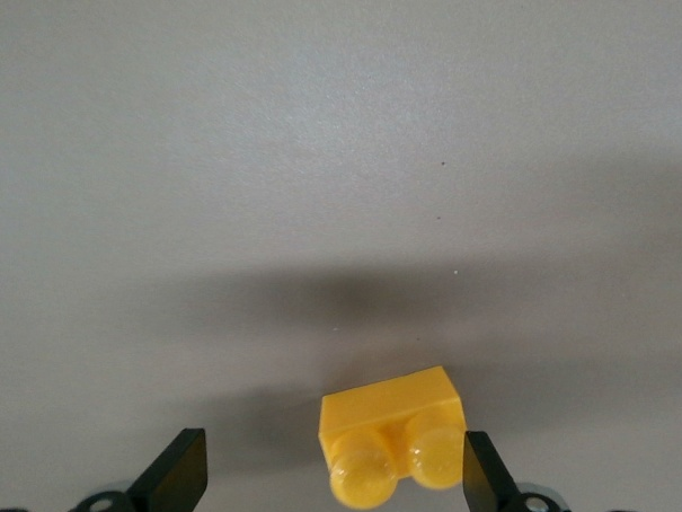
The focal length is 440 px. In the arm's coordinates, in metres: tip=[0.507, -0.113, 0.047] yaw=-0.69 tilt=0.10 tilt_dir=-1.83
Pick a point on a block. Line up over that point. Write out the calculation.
Block: at (389, 431)
Going straight down, the gripper lands at: (338, 379)
Offset right in the image: about 0.022 m
Offset up in the image: about -0.008 m
Image right, in the arm's axes = (cos(yaw), sin(yaw)) = (cos(-0.69), sin(-0.69)) = (0.771, -0.637)
Image up, in the arm's axes = (-sin(yaw), cos(yaw)) = (0.637, 0.771)
Move = offset right * image right + offset up * image up = 0.022 * (0.771, -0.637) + (-0.008) * (0.637, 0.771) = (0.012, -0.020) m
Target = tip + move = (0.507, -0.113) + (0.012, -0.020) = (0.519, -0.133) m
Length of the move = sqrt(0.012^2 + (-0.020)^2) = 0.023 m
Lined up already (within 0.02 m)? 0.023 >= 0.02, so no
